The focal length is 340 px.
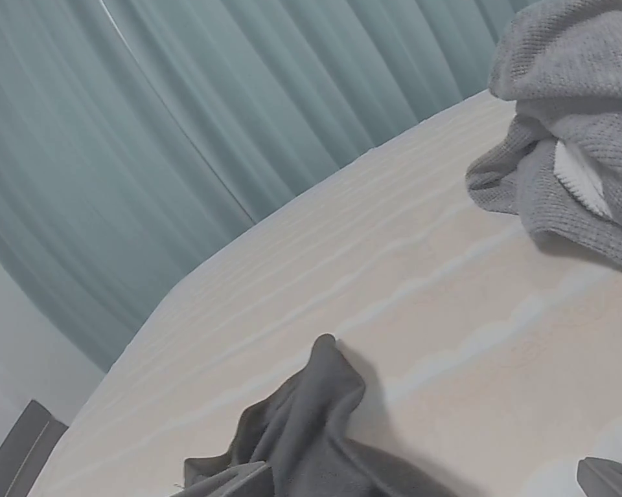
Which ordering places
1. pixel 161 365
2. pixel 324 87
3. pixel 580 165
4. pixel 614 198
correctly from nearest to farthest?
pixel 614 198 → pixel 580 165 → pixel 161 365 → pixel 324 87

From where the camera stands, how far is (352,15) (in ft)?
3.717

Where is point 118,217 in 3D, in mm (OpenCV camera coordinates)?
(-937, -168, 1621)

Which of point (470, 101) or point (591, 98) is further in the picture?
point (470, 101)

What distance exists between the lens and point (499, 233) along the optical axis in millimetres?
198

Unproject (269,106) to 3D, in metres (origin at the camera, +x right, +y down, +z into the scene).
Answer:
(-0.178, -0.546, 1.311)

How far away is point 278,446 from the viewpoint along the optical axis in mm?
143

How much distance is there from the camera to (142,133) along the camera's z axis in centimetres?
143.7

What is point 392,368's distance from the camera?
163 mm

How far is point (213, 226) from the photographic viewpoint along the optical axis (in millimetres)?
1539

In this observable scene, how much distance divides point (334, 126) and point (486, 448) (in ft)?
4.338

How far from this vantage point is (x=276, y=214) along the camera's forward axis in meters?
1.040

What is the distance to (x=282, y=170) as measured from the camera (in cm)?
139.4

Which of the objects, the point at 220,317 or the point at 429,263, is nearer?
the point at 429,263

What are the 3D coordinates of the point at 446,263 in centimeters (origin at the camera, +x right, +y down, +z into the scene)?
(8.9, 0.9, 21.1)

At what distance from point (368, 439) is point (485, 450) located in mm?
57

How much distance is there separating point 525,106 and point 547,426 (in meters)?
0.196

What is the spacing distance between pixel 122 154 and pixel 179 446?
5.101ft

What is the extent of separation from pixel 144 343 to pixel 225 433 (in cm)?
66.7

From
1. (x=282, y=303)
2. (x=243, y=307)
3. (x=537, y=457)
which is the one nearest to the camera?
(x=537, y=457)

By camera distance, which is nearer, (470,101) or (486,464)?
(486,464)

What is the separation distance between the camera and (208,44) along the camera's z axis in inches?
49.34

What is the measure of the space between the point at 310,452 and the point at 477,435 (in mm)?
73
